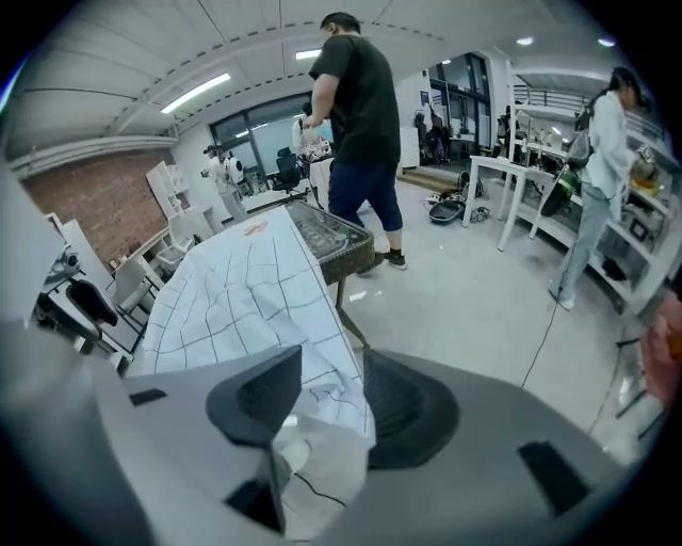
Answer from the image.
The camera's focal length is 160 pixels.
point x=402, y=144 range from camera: 313.1 cm
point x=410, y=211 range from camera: 194.8 cm
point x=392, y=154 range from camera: 64.9 cm
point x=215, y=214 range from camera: 358.7 cm
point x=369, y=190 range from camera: 78.7 cm
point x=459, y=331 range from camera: 75.5 cm
